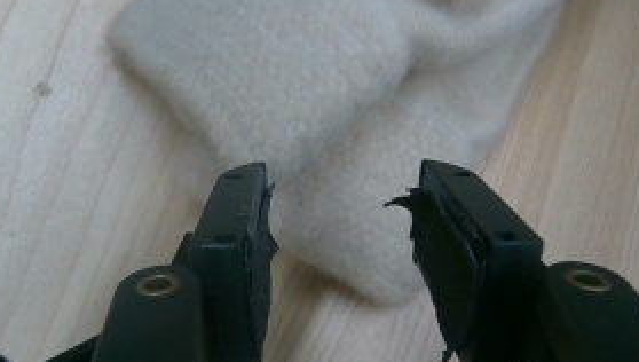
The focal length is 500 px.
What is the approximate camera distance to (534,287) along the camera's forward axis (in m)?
0.08

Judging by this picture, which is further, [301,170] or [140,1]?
[140,1]

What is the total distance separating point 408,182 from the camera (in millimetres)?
137

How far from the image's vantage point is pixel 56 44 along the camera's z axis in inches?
5.65

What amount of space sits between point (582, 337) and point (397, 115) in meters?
0.09

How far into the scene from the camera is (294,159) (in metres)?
0.12

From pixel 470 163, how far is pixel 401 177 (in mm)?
23

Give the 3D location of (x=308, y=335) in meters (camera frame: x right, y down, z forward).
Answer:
(-0.003, 0.043, 0.134)

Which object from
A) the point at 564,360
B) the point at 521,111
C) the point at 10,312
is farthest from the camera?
the point at 521,111

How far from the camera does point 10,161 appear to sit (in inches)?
5.17

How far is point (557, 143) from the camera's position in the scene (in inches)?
6.75

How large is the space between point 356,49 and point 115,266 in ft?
0.27

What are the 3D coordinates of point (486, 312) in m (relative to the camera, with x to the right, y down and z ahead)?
(0.026, 0.021, 0.077)

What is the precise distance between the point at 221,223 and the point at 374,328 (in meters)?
0.07

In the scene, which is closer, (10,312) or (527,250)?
(527,250)

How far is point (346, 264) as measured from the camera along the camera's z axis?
0.13m

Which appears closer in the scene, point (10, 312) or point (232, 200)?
point (232, 200)

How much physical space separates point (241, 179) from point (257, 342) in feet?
0.10

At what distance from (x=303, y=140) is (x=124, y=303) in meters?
0.06

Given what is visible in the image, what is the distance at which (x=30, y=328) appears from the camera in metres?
0.12

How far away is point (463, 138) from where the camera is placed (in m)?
0.14

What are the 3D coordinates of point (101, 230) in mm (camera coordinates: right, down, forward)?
(-58, 13, 131)

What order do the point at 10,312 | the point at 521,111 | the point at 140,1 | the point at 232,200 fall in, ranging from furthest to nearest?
the point at 521,111 > the point at 140,1 > the point at 10,312 > the point at 232,200
